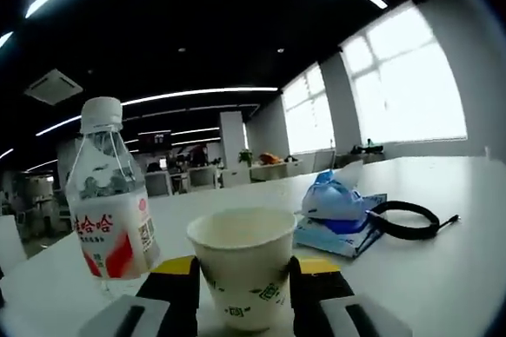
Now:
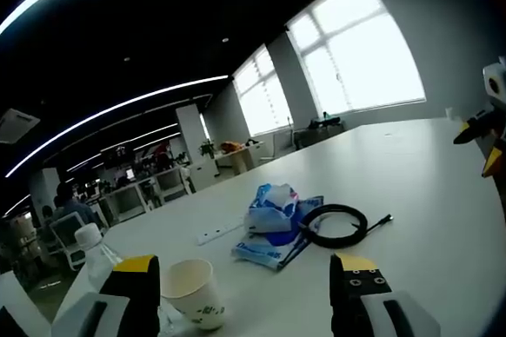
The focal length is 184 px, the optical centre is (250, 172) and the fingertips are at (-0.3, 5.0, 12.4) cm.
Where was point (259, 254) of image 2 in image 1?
[326, 238]
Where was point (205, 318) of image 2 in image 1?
[255, 308]
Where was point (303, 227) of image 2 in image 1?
[376, 216]
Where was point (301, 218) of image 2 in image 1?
[369, 209]
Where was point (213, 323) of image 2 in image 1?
[257, 323]
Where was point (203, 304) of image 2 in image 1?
[267, 281]
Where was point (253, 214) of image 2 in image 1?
[317, 192]
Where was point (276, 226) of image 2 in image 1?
[342, 211]
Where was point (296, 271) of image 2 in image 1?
[373, 262]
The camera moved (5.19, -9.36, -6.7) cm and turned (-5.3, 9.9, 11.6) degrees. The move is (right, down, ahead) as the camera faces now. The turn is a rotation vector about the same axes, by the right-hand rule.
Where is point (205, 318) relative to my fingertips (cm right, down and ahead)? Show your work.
In image 1: (255, 308)
Lens distortion: too large to triangulate
Depth: about 16.0 cm
Right of the camera: about -5.2 cm
Down from the camera: about 17.1 cm
Offset = (right, down, depth) - fingertips = (-5.2, 17.1, 16.0) - (-0.3, 5.0, 12.4) = (-4.9, 12.1, 3.6) cm
Would closing now pinch that exact spot? no
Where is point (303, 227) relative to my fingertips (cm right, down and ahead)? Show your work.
In image 1: (376, 216)
Lens distortion: large, but it mostly cancels out here
With the camera's turn undone = (376, 216) rotated by (5.3, -9.9, -11.6) degrees = (337, 175)
Shift in y = 175 - 227 = -52 px
Pixels from centre = 175 - 172 = 3 px
Depth = (focal length * move down - pixels from centre * move ahead) / shift = (184 * (-9.36) - 3 * (-6.7)) / (-52) = (-1722.24 - (-20.1)) / (-52) = -1702.14 / (-52) = 32.7 cm
Right of the camera: about 10.2 cm
Down from the camera: about 10.6 cm
Offset = (right, down, depth) - fingertips = (10.2, 10.6, 32.7) - (-0.3, 5.0, 12.4) = (10.5, 5.6, 20.3) cm
Would closing now pinch that exact spot? no
